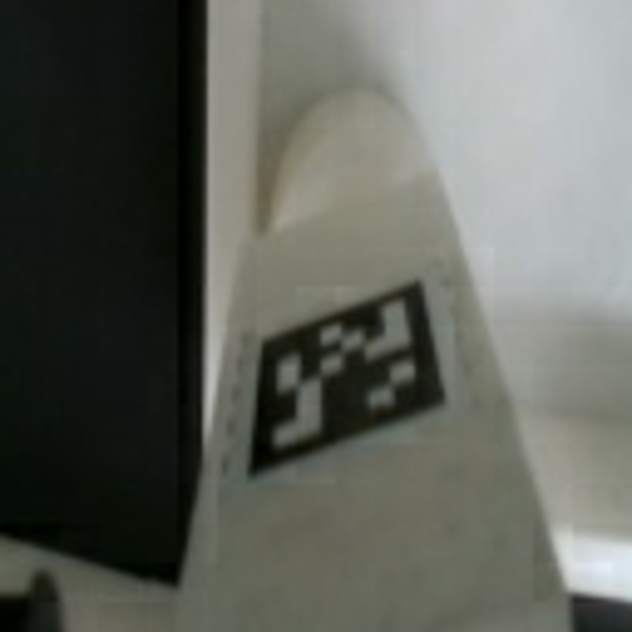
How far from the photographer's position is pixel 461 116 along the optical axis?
149 mm

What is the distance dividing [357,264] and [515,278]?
6.4 centimetres

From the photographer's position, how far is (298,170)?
14.5cm

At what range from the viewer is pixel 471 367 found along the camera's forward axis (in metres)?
0.079

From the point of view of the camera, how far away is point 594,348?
0.521 ft

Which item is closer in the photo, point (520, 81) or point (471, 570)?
point (471, 570)

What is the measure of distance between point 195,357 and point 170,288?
0.033 ft

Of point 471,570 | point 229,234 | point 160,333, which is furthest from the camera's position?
point 160,333

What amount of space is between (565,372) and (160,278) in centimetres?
8.4

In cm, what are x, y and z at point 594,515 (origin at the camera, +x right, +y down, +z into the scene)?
(5.0, 2.0, 14.4)

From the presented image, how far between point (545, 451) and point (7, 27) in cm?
11.5

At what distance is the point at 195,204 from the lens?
0.157 meters

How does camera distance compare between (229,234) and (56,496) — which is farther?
(56,496)

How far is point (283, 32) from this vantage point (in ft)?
0.480

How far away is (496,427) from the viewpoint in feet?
0.235

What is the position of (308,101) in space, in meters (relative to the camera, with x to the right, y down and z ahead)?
(-0.001, -0.023, 0.150)

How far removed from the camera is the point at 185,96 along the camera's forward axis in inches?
5.99

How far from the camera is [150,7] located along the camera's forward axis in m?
0.148

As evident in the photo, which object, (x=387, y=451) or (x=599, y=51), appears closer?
(x=387, y=451)

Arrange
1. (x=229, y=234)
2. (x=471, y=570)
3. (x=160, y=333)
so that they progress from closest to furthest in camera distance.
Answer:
1. (x=471, y=570)
2. (x=229, y=234)
3. (x=160, y=333)

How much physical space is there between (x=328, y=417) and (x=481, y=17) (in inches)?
3.12

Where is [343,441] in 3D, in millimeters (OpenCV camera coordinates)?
(3, 7, 77)
